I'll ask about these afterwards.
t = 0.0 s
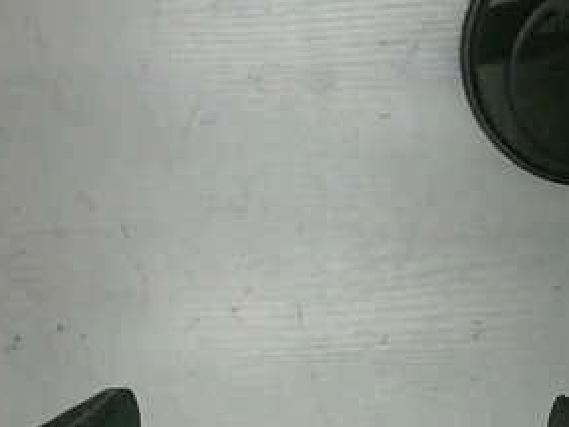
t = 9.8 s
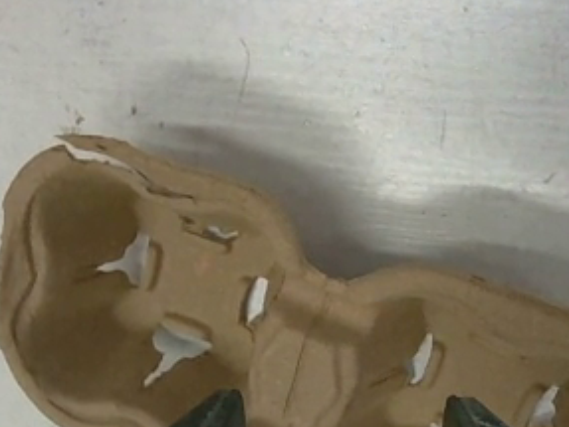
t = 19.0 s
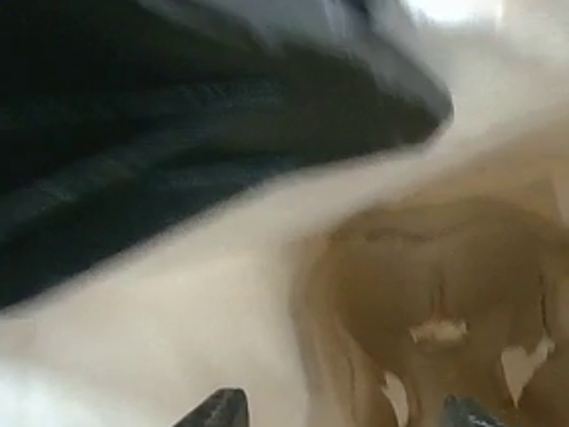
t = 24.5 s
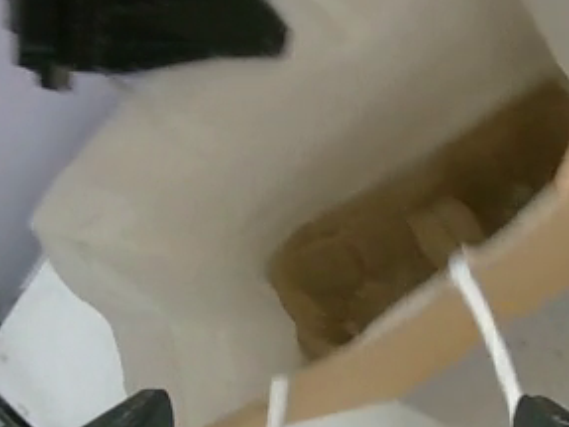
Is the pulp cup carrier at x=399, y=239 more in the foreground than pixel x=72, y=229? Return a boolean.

false

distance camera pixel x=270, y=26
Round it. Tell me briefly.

Somewhere near 30 cm.

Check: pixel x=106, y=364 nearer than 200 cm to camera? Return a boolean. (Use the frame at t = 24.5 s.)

true

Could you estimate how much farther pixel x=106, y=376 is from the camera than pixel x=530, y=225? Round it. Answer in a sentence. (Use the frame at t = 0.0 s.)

Pixel x=106, y=376 sits 6 cm further back.

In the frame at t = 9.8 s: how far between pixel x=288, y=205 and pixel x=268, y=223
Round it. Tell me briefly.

Close to 4 cm.

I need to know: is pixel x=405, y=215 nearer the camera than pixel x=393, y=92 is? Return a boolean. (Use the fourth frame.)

false

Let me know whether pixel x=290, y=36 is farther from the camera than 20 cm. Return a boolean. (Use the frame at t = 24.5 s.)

true

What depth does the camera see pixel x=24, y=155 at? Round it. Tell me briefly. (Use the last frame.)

82 cm, roughly.

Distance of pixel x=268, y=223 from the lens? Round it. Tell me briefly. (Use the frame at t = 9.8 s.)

About 23 cm from the camera.

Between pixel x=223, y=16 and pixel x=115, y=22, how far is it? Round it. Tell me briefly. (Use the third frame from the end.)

roughly 4 cm

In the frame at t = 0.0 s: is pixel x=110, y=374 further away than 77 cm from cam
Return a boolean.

false

